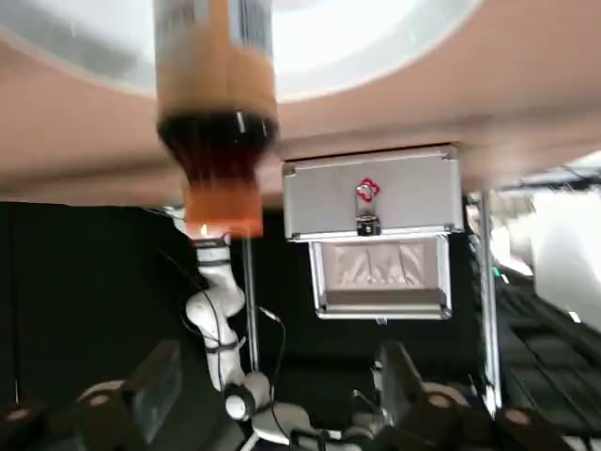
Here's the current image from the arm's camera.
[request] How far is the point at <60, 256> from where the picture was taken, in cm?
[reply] 91
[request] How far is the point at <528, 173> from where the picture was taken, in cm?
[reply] 91
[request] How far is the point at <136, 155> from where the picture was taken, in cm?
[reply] 45
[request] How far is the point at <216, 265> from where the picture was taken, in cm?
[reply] 124
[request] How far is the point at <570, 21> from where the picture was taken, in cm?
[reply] 20
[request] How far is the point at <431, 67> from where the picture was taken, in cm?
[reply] 25
